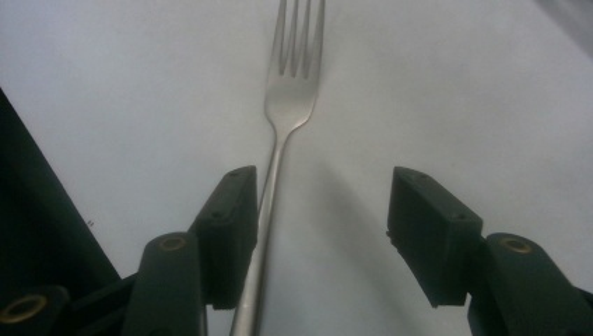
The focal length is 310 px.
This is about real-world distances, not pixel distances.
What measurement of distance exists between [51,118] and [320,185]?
139mm

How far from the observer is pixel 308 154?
5.62 inches

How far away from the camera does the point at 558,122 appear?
0.138 m

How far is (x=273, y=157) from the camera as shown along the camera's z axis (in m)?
0.143

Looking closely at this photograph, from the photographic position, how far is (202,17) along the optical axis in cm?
15.3

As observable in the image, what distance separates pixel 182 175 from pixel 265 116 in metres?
0.048

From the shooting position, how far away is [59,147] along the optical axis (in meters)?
0.150

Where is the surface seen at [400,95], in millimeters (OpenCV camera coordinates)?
(50, -34, 144)

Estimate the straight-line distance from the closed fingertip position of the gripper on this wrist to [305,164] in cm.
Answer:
3.1

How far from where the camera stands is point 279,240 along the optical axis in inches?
5.49

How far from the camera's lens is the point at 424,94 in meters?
0.143

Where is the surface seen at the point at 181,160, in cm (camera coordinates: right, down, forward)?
(-5.5, -0.4, 14.6)

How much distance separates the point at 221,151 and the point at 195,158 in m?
0.013

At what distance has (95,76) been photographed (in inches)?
6.03

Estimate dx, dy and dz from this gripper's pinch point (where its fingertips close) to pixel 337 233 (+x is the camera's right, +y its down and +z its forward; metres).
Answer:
(0.010, 0.023, 0.026)

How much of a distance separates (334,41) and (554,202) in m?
0.124

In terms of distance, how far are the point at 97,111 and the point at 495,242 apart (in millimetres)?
172

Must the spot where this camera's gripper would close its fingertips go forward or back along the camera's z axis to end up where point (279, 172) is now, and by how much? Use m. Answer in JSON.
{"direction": "forward", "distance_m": 0.030}

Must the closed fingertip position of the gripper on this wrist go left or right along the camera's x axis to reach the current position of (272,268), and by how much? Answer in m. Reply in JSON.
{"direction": "left", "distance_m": 0.020}

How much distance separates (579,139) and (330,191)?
0.115 metres

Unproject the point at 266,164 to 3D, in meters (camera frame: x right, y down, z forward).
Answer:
(-0.014, -0.002, 0.143)

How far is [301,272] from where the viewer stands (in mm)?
137
